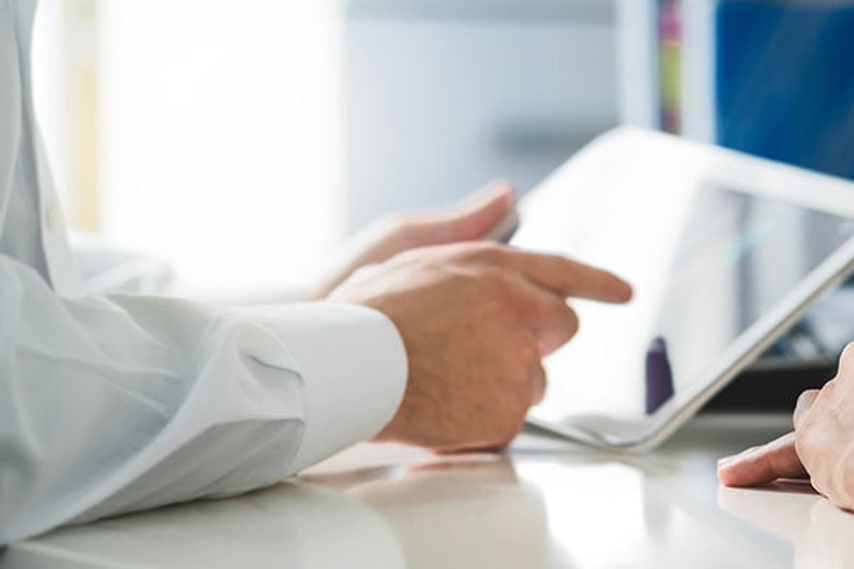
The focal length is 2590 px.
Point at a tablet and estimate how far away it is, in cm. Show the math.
Position in the image: (685, 272)
Edge pixels: (530, 410), (840, 179)
Span in pixels = sqrt((840 - 530)^2 + (410 - 179)^2) = 387 px
Actual span: about 21.2 cm
Distance from the camera = focal length * actual span / span in pixels = 2590 * 21.2 / 387 = 141.9 cm
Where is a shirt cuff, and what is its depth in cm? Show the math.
Position in the image: (338, 371)
Edge pixels: (319, 303), (360, 440)
Span in pixels = sqrt((360 - 319)^2 + (440 - 303)^2) = 143 px
Actual span: about 7.2 cm
Distance from the camera = focal length * actual span / span in pixels = 2590 * 7.2 / 143 = 130.4 cm
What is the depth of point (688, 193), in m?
1.474
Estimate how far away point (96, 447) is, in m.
1.186
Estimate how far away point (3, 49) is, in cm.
121.2
